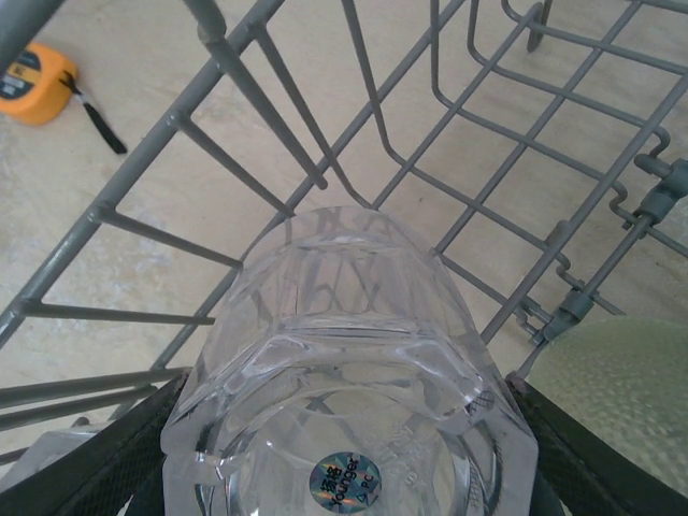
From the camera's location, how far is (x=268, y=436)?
0.239ft

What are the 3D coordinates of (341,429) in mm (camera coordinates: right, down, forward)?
(0, 30, 72)

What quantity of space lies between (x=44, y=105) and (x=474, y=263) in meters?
0.322

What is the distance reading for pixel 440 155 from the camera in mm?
252

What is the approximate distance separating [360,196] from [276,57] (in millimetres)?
148

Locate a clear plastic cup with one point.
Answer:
(354, 354)

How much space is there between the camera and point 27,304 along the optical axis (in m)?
0.100

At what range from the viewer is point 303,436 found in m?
0.073

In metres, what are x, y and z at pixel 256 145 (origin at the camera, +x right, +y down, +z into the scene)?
(-0.056, -0.073, 0.280)

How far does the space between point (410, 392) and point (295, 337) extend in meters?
0.021

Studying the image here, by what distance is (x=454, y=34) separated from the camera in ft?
0.874

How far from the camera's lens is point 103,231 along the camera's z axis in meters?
0.290

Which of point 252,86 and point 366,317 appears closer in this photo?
point 366,317

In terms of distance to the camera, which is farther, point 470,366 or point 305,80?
point 305,80

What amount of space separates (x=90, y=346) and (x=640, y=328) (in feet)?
0.987

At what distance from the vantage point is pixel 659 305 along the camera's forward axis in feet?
0.697

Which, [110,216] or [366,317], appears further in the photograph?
[110,216]

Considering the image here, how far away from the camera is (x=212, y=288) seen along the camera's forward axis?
0.871ft
